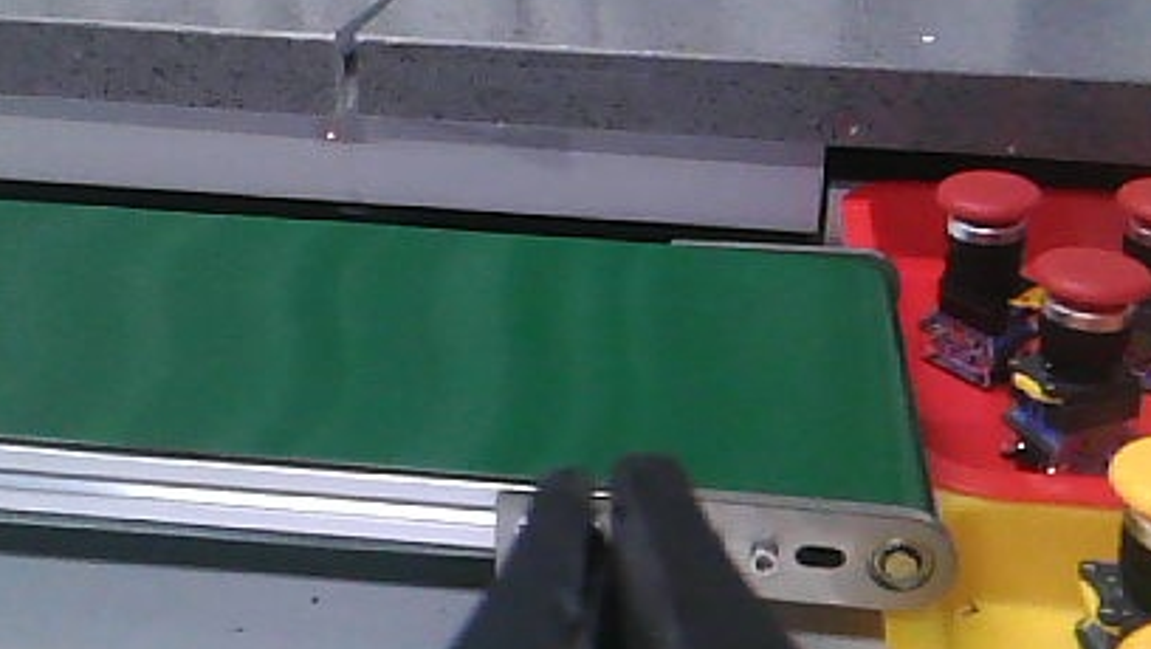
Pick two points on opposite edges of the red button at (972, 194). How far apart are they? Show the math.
Physical size ≈ 3.5 cm
Opposite edges: (937, 189), (1035, 205)
Size in the image = √((1035 − 937)² + (205 − 189)²) = 99 px
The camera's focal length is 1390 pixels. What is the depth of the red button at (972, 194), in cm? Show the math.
Distance = focal length × physical size / size in the image = 1390 × 3.5 / 99 = 49.1 cm
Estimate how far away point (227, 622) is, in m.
0.408
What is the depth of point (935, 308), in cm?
59.1
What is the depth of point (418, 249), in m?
0.478
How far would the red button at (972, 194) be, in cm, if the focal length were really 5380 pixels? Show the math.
Distance = focal length × physical size / size in the image = 5380 × 3.5 / 99 = 190.2 cm
